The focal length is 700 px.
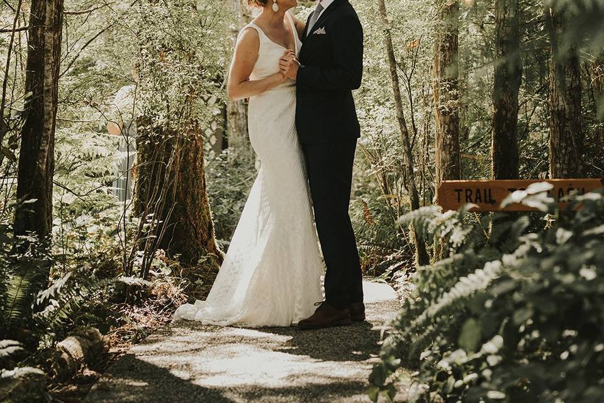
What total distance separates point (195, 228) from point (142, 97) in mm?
1808

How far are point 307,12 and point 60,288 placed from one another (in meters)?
5.80

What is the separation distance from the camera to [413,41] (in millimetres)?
7770

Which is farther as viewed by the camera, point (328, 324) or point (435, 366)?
point (328, 324)

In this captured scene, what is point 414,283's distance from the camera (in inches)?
128

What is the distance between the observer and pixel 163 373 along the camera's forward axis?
12.5 feet

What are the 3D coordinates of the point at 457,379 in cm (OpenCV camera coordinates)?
(68, 78, 305)

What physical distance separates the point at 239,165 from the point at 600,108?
37.9 ft

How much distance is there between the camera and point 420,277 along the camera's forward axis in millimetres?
2803

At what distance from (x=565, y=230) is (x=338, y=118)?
2.85 m

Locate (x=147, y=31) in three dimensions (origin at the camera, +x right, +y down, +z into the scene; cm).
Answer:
(-137, -150, 617)

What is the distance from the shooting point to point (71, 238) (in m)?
6.36

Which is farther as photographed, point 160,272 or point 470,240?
point 160,272

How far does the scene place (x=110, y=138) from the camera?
864cm

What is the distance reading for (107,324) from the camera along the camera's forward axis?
4516 mm

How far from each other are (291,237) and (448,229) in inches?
91.5

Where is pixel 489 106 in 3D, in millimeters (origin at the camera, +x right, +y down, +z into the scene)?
(2031, -1024, 7543)

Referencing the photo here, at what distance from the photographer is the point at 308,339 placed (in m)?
4.63

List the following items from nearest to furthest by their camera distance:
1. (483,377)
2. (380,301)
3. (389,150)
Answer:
(483,377), (380,301), (389,150)

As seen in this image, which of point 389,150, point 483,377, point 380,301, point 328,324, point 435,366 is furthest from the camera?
point 389,150

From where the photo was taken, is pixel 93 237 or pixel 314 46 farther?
pixel 93 237

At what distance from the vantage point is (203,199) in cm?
768

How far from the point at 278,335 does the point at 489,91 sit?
2.37m
